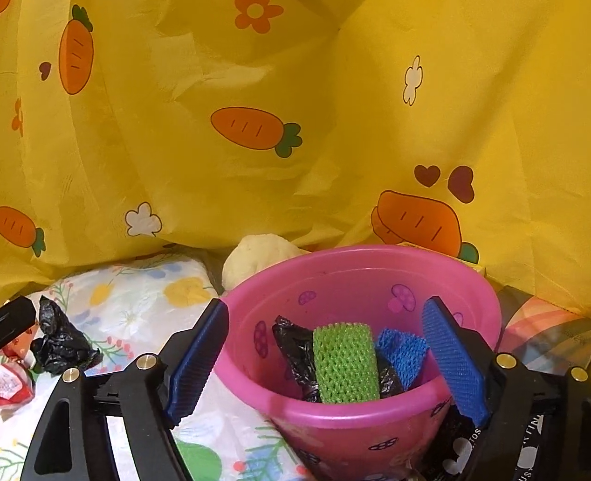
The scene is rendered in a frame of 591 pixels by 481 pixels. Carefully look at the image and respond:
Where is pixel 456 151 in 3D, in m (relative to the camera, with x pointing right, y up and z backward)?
(0.198, 0.111, -0.305)

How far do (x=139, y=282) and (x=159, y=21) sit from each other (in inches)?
18.70

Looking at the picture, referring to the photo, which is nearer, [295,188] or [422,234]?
[422,234]

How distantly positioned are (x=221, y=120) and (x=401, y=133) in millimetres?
315

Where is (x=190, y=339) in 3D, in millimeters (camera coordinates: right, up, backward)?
(-36, -34, -90)

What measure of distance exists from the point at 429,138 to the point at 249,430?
376 mm

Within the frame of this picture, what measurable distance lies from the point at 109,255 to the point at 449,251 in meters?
0.585

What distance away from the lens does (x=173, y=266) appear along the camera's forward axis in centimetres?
47.2

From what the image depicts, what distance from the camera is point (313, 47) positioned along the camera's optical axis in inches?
17.28

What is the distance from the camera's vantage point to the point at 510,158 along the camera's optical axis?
0.249 meters

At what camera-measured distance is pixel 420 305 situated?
0.983 feet

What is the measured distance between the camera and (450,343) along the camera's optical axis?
0.084 metres

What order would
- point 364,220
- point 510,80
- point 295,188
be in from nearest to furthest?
1. point 510,80
2. point 364,220
3. point 295,188

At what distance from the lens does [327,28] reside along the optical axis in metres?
0.419

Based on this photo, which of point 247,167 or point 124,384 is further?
point 247,167

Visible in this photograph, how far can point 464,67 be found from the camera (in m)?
0.244

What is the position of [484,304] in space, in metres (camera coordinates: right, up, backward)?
(0.143, -0.051, -0.182)

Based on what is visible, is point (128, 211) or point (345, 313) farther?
point (128, 211)

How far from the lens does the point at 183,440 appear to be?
0.191 m

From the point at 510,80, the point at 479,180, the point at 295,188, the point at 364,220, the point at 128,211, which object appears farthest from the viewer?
the point at 295,188

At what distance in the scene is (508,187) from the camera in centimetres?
26.4

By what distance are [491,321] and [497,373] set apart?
0.412 feet

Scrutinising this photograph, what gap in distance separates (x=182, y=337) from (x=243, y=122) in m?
0.470
